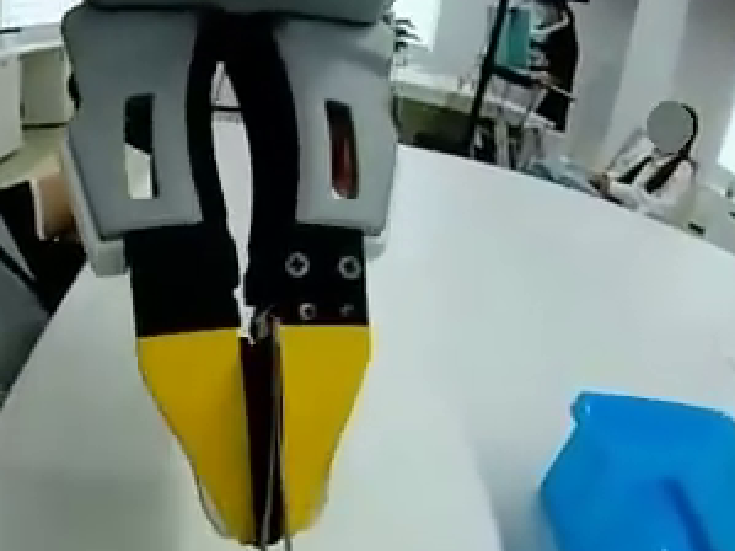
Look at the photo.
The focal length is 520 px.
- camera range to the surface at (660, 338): 42 centimetres
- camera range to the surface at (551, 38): 211 centimetres
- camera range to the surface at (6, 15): 341 centimetres
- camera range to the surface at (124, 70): 10 centimetres
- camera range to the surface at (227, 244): 11 centimetres
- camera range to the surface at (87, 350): 23 centimetres
